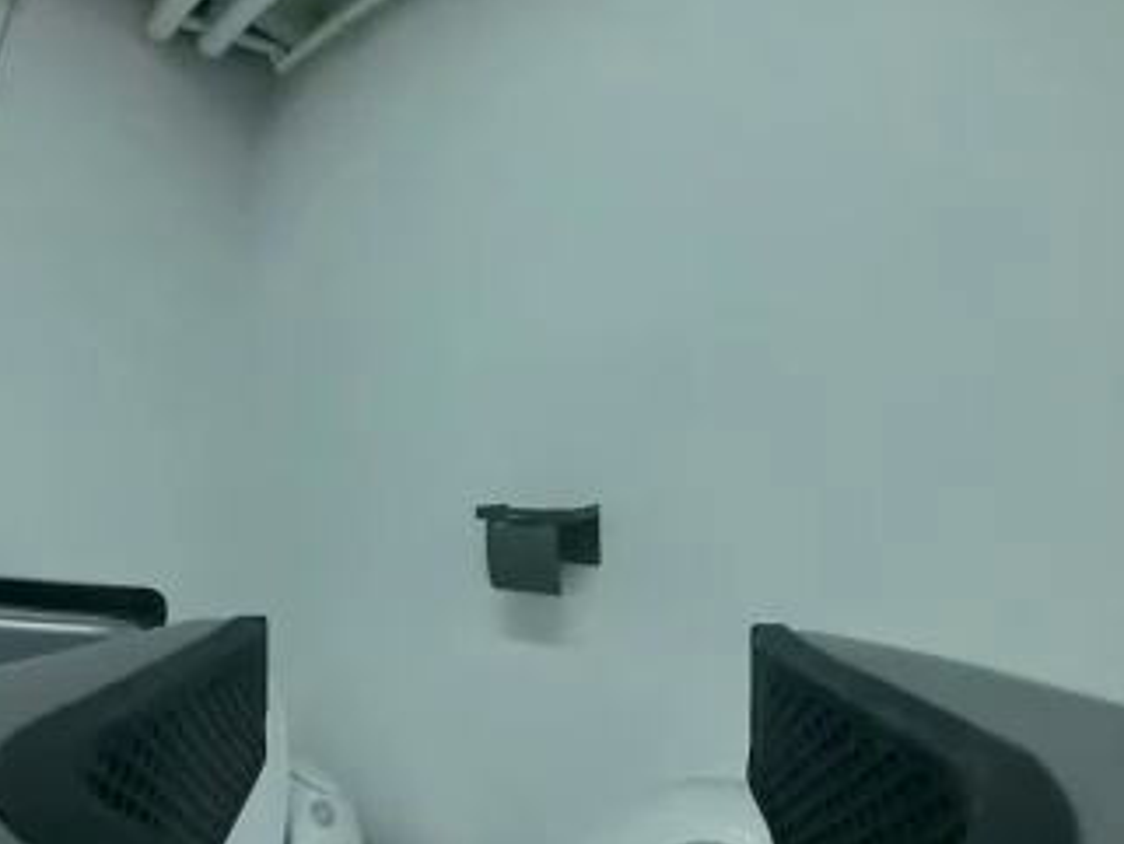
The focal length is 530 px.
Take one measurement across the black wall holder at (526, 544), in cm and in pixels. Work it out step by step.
Actual span ≈ 18.2 cm
Edges: (488, 549), (600, 549)
Span in the image = 600 − 488 = 112 px
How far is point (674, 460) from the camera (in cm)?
77.3
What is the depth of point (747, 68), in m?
0.79
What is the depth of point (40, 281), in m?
1.11
